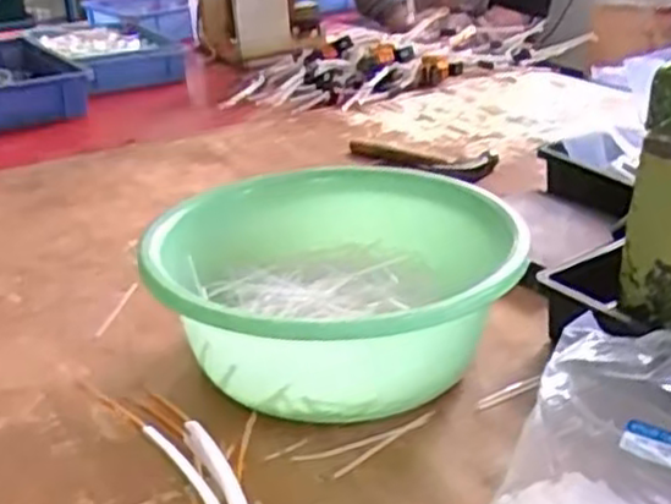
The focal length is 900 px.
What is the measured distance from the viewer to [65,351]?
0.817 m

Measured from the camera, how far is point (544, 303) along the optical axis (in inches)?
33.02

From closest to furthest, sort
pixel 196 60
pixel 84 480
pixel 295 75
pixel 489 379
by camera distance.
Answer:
pixel 84 480, pixel 489 379, pixel 295 75, pixel 196 60

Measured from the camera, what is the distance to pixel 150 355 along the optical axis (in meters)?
0.807

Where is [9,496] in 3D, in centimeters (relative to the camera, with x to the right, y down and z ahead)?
(-22.9, 17.1, 64.2)

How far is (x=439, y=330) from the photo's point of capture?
0.634 metres

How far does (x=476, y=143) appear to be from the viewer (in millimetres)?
1338

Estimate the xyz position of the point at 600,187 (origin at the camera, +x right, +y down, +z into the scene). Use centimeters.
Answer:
(31.7, -7.7, 106.5)

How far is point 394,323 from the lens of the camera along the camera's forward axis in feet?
2.036

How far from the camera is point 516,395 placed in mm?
726

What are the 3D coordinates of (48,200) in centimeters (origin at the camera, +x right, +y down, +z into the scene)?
(-36.6, -6.6, 116.5)

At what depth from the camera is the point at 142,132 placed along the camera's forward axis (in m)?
1.609

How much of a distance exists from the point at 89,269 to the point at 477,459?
0.489 m

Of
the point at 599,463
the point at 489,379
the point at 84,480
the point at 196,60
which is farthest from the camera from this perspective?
the point at 196,60

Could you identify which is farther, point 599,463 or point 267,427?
point 267,427

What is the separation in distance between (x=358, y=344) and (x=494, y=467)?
0.140 metres

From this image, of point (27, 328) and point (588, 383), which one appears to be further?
point (27, 328)

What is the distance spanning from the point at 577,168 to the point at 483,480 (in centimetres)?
53.0

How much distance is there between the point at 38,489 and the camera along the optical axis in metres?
0.652

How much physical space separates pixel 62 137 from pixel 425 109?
0.599 metres

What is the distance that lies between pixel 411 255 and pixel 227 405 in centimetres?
23.5

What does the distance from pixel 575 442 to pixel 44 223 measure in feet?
2.366

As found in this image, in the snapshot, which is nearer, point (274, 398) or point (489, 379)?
point (274, 398)
